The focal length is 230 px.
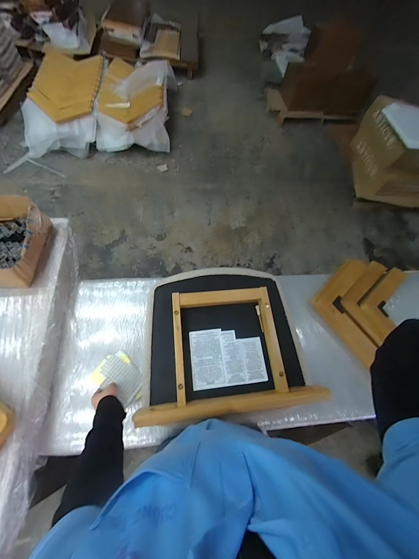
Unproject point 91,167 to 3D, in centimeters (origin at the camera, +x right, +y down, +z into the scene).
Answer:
(-107.9, -102.3, 207.0)

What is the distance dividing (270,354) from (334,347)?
0.945 ft

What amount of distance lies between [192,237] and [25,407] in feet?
4.768

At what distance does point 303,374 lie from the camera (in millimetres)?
676

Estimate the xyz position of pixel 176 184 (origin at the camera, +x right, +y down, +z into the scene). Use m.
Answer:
(-0.298, -0.860, 2.058)

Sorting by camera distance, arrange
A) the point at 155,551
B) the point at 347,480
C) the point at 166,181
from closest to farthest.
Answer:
the point at 155,551 < the point at 347,480 < the point at 166,181

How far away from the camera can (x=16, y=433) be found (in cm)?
55.7

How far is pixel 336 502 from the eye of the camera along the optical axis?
7.51 inches

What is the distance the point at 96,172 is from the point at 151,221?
2.493 ft

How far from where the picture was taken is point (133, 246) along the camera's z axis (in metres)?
1.735

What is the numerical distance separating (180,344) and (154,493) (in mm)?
408

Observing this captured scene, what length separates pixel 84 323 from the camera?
0.755 m

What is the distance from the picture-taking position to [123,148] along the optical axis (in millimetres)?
2064

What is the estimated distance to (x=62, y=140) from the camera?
198.0 cm

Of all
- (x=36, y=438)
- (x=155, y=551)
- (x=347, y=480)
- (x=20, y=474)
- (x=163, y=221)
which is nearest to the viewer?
(x=155, y=551)

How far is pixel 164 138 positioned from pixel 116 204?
840 mm

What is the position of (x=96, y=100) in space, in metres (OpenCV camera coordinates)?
(-1.023, -1.628, 2.054)

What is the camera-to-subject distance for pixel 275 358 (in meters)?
0.639

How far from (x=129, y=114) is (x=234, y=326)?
209.3cm

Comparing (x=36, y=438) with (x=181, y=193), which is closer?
(x=36, y=438)

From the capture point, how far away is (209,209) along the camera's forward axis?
1.924 m

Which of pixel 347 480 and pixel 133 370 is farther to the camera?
pixel 133 370

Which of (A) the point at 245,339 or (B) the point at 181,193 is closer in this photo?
(A) the point at 245,339
